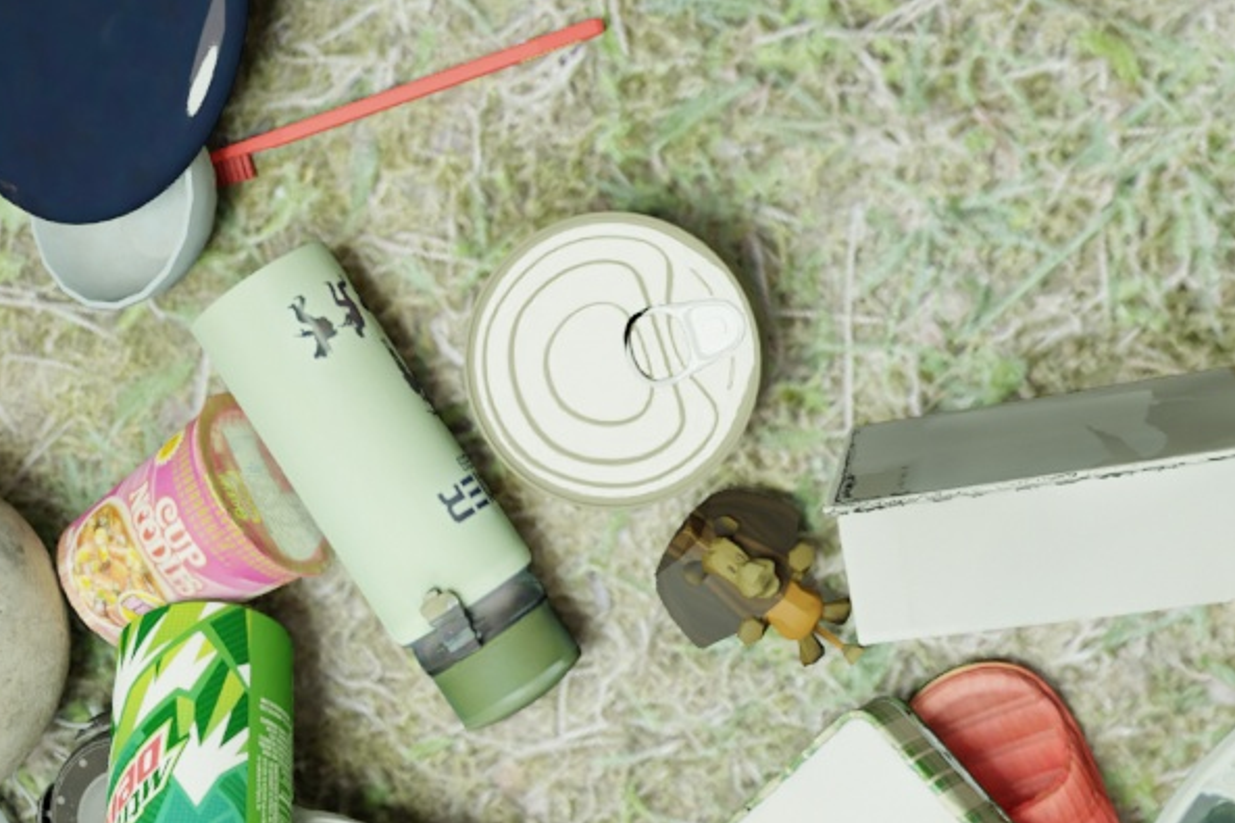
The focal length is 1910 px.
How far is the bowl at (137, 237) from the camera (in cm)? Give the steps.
Edges: (43, 263), (218, 196)
Physical size parallel to the image plane ~ 8.9 cm
Size in the image = sqrt((218 - 43)**2 + (263 - 196)**2) = 187 px
Distance from the camera = focal length * physical size / size in the image = 1910 * 8.9 / 187 = 90.9 cm
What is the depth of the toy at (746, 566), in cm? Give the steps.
Edges: (661, 601), (848, 601)
Physical size parallel to the image plane ~ 8.4 cm
Size in the image = 848 - 661 = 187 px
Distance from the camera = focal length * physical size / size in the image = 1910 * 8.4 / 187 = 85.8 cm
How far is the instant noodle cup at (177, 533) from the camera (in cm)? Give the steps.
Edges: (75, 609), (282, 471)
Physical size parallel to the image plane ~ 11.8 cm
Size in the image = sqrt((282 - 75)**2 + (609 - 471)**2) = 249 px
Distance from the camera = focal length * physical size / size in the image = 1910 * 11.8 / 249 = 90.5 cm
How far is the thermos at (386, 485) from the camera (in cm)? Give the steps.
Edges: (250, 276), (530, 703)
Physical size parallel to the image plane ~ 23.6 cm
Size in the image = sqrt((530 - 250)**2 + (703 - 276)**2) = 511 px
Distance from the camera = focal length * physical size / size in the image = 1910 * 23.6 / 511 = 88.2 cm
